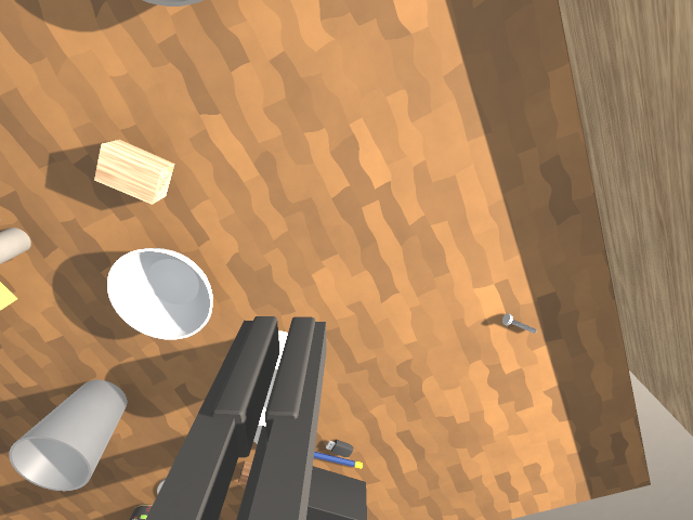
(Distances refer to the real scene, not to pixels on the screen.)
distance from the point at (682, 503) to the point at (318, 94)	2803 millimetres
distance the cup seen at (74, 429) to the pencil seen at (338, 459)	344 millimetres
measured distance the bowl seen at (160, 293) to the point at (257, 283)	117 millimetres
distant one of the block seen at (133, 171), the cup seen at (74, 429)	the cup
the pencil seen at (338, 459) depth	575 millimetres
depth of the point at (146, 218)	428 millimetres
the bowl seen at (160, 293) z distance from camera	463 millimetres
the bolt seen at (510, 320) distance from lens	460 millimetres
